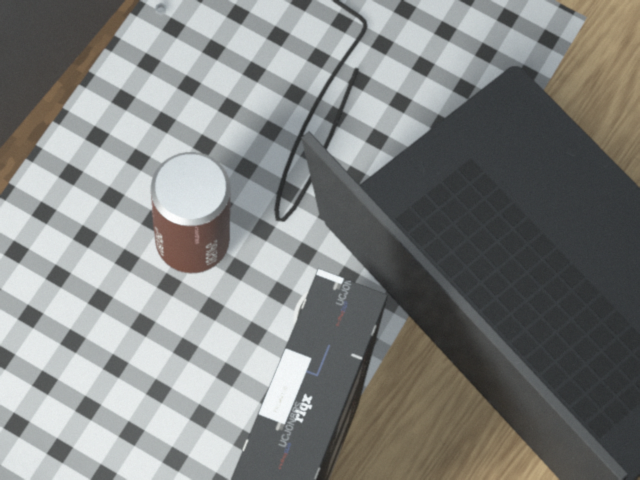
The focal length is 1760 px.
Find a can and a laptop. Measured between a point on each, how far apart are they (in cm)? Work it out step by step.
Can: at (191, 212), depth ≈ 144.3 cm
Laptop: at (516, 263), depth ≈ 155.9 cm
Gap in the image plane ≈ 28.2 cm
Depth gap = 155.9 - 144.3 = 11.6 cm
Total distance = √(gap in the image plane² + depth gap²) = √(28.2² + 11.6²) = 30.5 cm
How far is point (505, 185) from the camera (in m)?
1.588
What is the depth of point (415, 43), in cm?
164.9
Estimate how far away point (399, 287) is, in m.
1.482
